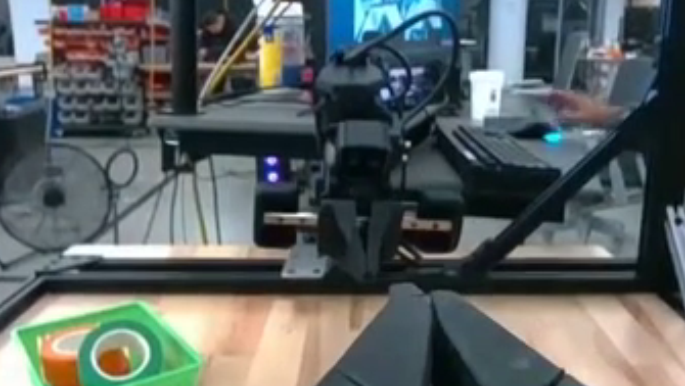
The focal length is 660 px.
Looking through the camera, the spot at 471,366 is about 0.078 meters away.
Of the spot at 420,382 and the spot at 166,299, the lower depth value goes to the spot at 420,382.
Between the spot at 111,288 and the spot at 457,378, the one closer to the camera is the spot at 457,378.
The camera sees the spot at 469,158 at a depth of 0.985 meters.
The z-distance from the camera to the spot at 133,295 is 0.751 meters.
